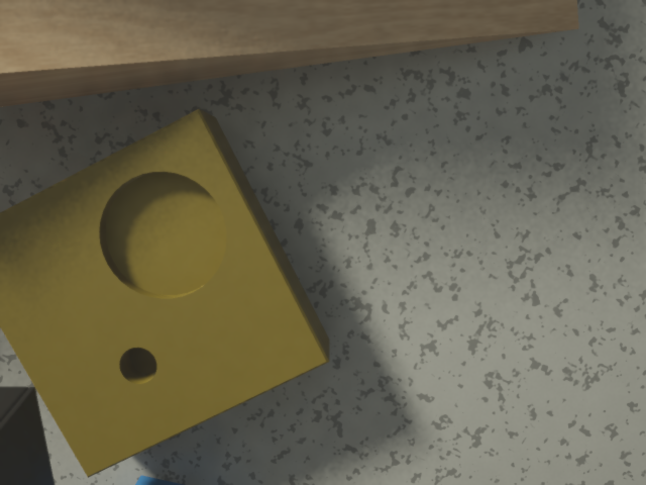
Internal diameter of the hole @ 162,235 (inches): 1.1 inches
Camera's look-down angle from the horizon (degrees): 83 deg
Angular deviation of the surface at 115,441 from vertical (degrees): 90 deg
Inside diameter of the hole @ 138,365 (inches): 0.3 inches
